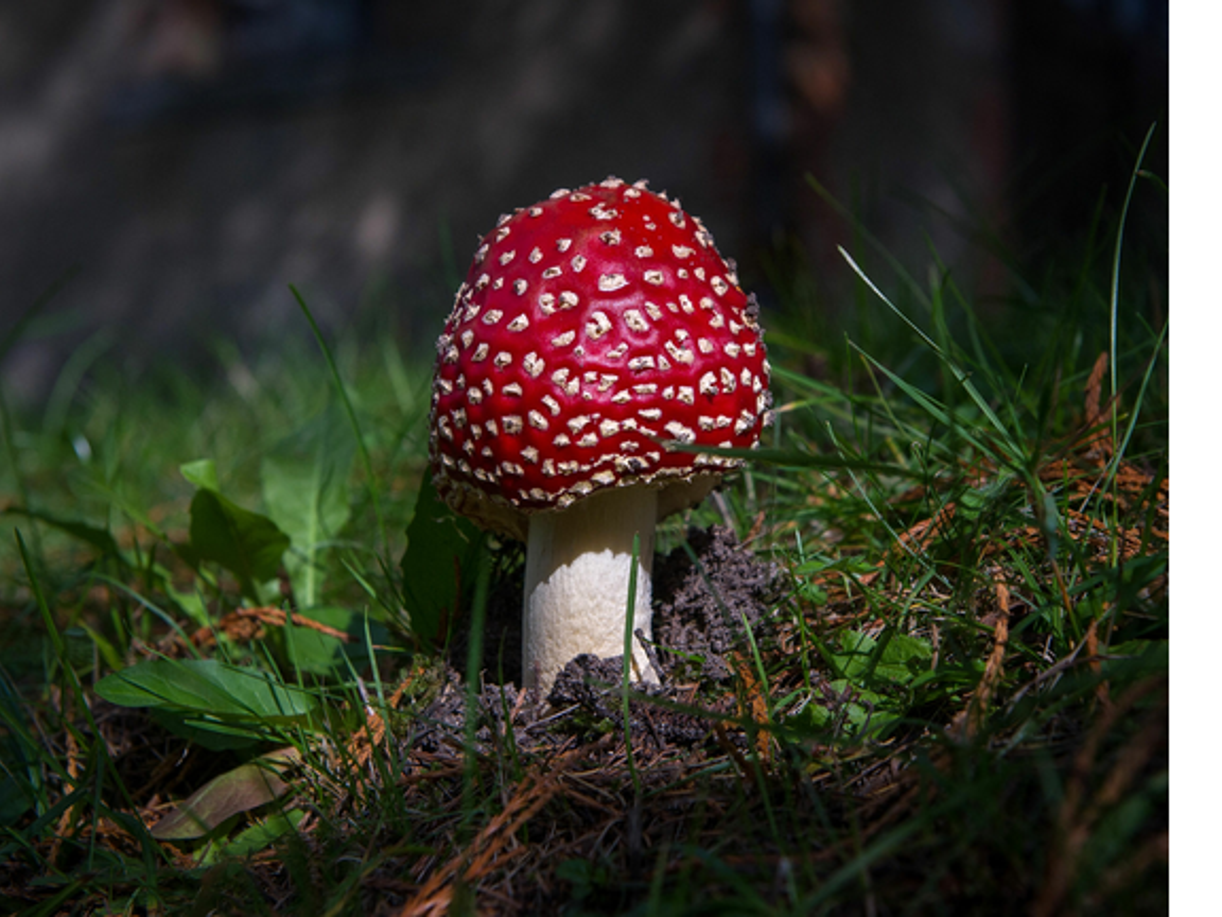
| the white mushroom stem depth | 275 millimetres. |
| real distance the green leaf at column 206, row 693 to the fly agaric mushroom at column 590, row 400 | 113 millimetres. |
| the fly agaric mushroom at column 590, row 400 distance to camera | 241 millimetres. |
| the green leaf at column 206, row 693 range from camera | 267 millimetres. |
